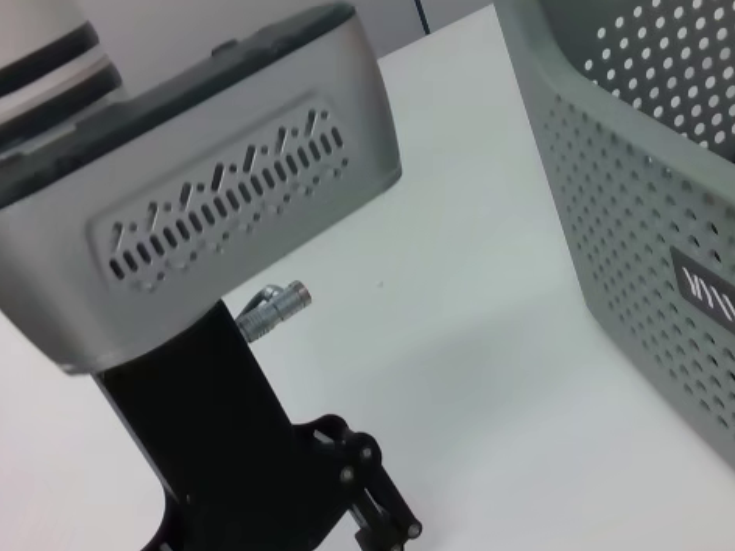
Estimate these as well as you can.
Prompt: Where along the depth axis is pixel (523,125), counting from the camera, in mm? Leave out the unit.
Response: 619

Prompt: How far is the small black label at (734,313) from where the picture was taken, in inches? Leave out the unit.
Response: 11

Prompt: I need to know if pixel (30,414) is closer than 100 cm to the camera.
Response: yes

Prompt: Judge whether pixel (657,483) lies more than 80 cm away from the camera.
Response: no

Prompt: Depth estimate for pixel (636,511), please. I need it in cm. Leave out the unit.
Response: 37

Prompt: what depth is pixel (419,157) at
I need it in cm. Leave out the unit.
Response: 63

